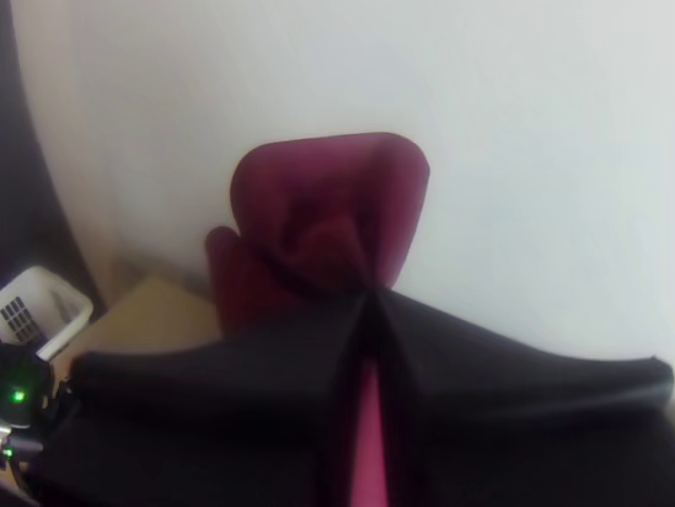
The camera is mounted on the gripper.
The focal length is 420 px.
- the surface at (145, 124) distance from lens: 78.3 centimetres
- nearer of the surface at (92, 276) and the surface at (51, 345): the surface at (51, 345)
- the surface at (92, 276) to the surface at (660, 304) dist: 187.4 centimetres
- distance from camera to the surface at (657, 351): 50.6 centimetres
- range to the surface at (423, 33): 42.9 centimetres
- the surface at (122, 196) depth from viewpoint: 99.6 centimetres
- straight-line distance the surface at (423, 33) to the surface at (51, 345): 86.2 centimetres
